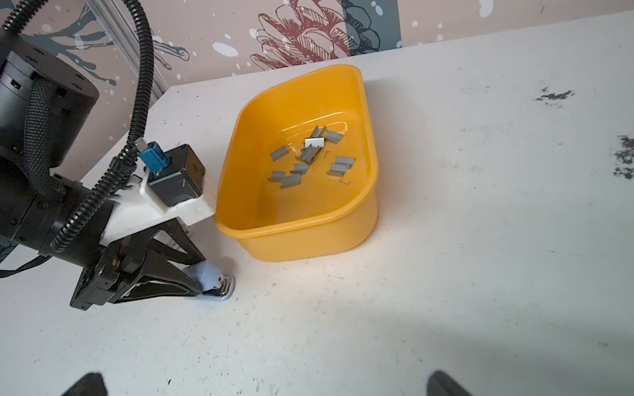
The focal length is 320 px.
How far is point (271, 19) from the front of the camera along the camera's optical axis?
1.989ft

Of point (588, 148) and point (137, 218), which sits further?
point (588, 148)

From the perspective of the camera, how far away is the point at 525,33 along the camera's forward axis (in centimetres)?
45.2

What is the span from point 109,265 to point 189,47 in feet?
2.100

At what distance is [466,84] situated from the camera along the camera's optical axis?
0.422 metres

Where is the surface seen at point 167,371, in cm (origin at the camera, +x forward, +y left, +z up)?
(28.3, 14.2, -15.4)

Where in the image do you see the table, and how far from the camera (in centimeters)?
[504, 269], 26.7 centimeters

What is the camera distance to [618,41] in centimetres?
39.1

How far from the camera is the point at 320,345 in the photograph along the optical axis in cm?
26.4

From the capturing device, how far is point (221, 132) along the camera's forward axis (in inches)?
21.71

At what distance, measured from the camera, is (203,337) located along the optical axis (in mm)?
297

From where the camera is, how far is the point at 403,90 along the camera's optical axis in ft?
1.495

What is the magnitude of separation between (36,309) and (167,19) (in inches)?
23.69

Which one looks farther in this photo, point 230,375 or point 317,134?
point 317,134

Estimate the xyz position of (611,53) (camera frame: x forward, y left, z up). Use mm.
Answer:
(383, -293, 137)

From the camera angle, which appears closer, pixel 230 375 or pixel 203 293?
pixel 230 375

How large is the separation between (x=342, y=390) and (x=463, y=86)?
0.351m

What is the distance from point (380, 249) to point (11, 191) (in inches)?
11.54
